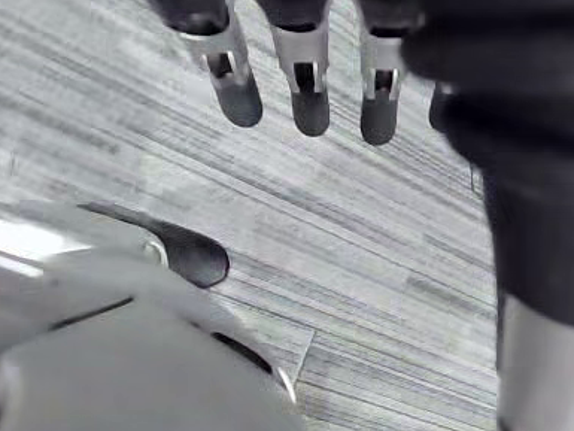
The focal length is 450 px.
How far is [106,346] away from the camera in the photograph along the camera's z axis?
0.158 meters

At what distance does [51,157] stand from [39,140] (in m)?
0.020

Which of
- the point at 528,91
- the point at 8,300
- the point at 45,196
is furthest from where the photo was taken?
the point at 45,196

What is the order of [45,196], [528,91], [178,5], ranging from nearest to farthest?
1. [528,91]
2. [178,5]
3. [45,196]

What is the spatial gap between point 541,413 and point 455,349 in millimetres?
605

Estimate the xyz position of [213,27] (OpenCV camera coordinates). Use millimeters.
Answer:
(-20, -52, 130)

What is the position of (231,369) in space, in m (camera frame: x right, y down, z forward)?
(-0.023, 0.066, 0.200)

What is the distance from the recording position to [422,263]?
0.605 m

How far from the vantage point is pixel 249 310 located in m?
0.560

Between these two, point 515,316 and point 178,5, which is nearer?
point 515,316

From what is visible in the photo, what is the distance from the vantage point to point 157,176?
54.3 cm

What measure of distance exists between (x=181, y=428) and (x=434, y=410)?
57.7cm

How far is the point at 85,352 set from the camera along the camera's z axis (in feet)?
0.484

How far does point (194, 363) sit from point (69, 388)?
56mm

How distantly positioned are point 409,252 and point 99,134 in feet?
1.308

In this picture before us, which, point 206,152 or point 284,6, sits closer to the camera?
point 284,6

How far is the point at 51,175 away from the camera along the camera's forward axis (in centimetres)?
52.9

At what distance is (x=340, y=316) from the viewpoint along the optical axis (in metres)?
0.583

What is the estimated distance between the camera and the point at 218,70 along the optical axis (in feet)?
0.527

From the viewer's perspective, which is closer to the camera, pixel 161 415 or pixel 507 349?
pixel 507 349

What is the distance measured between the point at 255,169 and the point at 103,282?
339 millimetres

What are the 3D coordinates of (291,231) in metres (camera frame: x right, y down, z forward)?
(0.007, 0.020, 0.569)

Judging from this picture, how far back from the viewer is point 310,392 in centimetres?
57.6
